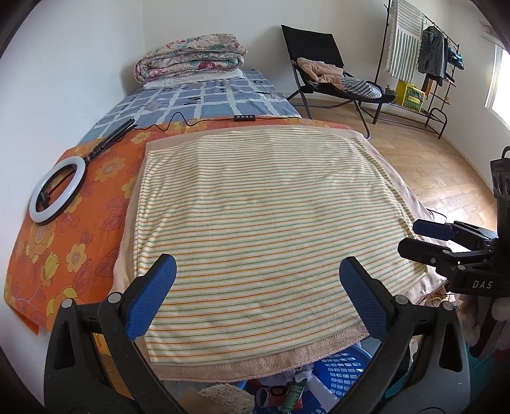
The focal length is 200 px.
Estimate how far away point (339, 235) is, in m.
0.30
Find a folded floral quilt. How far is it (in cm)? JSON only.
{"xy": [188, 60], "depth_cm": 96.3}
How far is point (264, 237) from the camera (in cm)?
29.5
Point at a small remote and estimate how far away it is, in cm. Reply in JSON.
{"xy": [244, 118], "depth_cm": 58.1}
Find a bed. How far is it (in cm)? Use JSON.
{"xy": [223, 96], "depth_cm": 83.9}
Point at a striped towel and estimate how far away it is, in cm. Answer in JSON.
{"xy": [255, 223], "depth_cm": 31.1}
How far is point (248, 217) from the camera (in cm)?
31.8
